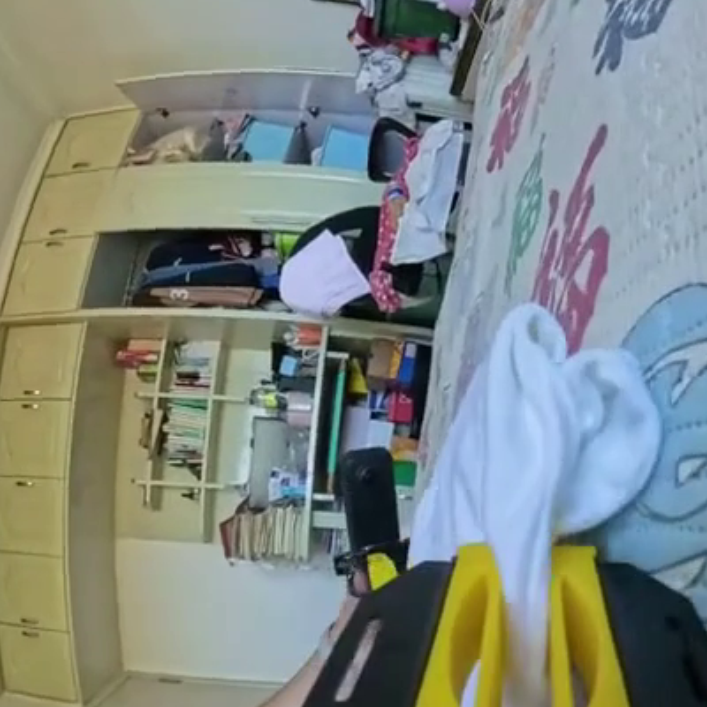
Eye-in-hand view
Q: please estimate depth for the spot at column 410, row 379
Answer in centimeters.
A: Looks like 195.5 cm.
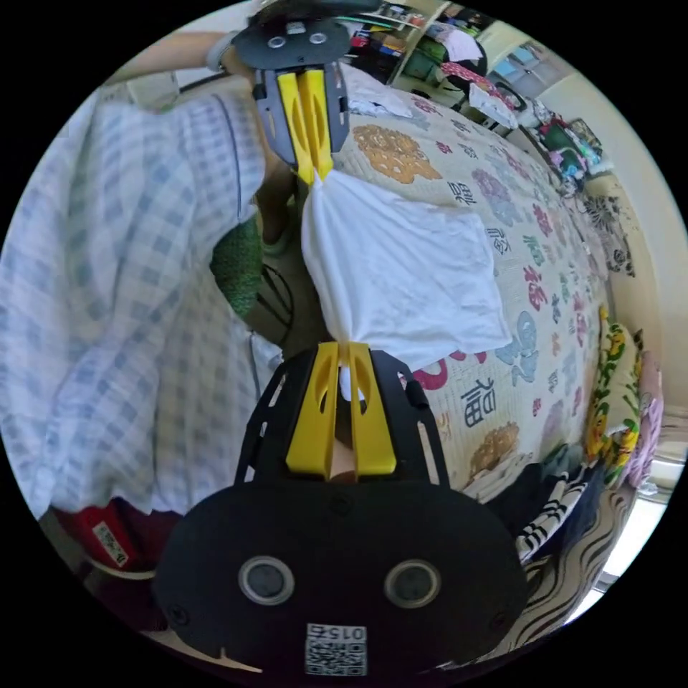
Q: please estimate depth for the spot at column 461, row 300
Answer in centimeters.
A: Looks like 22.0 cm.
